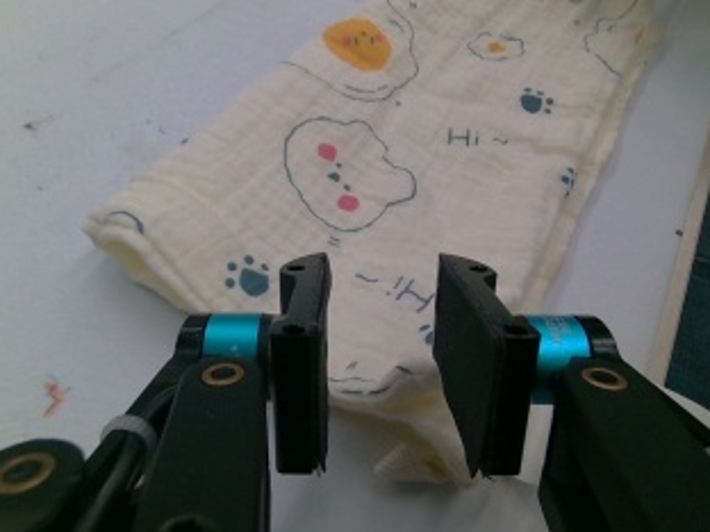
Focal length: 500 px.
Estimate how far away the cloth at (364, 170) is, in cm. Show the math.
Actual size ≈ 14.3 cm
Edge pixels: (226, 111), (560, 256)
Size in the image = √((560 - 226)² + (256 - 111)²) = 364 px
Depth = focal length × actual size / size in the image = 500 × 14.3 / 364 = 19.6 cm
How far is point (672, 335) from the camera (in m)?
0.164
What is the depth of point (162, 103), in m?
0.232
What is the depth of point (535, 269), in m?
0.178
